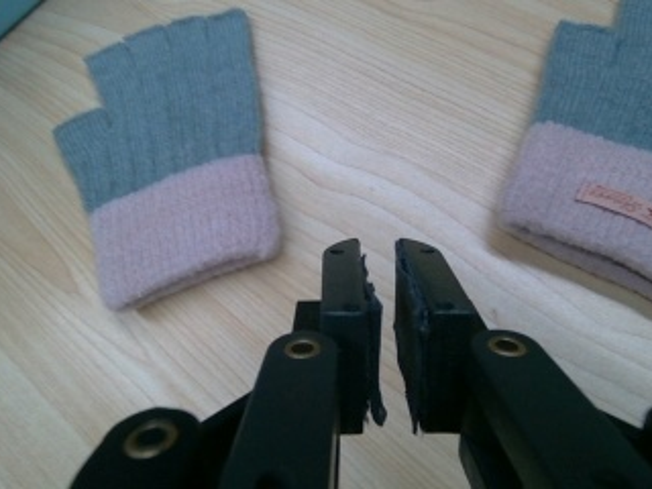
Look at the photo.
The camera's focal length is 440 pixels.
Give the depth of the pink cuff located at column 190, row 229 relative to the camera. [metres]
0.188 m
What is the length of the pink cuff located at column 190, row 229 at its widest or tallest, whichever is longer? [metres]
0.079 m
